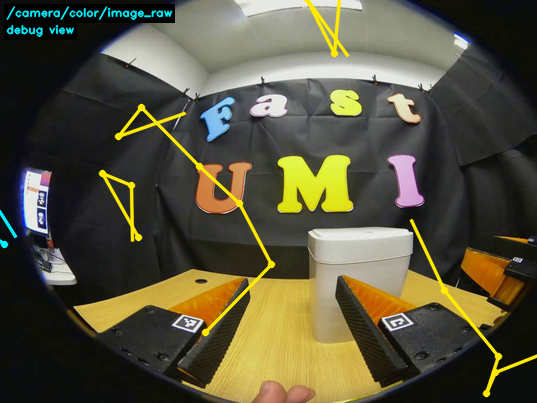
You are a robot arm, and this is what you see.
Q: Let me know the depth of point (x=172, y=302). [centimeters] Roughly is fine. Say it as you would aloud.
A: forty-one centimetres
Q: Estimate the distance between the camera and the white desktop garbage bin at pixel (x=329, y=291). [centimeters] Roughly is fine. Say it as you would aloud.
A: twenty-five centimetres
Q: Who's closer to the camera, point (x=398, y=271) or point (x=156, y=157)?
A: point (x=398, y=271)
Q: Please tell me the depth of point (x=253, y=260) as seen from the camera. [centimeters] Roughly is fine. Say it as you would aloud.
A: seventy-four centimetres
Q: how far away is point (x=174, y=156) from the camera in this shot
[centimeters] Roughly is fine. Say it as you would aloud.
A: ninety-three centimetres
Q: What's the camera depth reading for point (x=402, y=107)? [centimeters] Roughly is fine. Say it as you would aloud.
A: seventy-three centimetres
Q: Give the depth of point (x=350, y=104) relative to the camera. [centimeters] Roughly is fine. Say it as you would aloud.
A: eighty-three centimetres
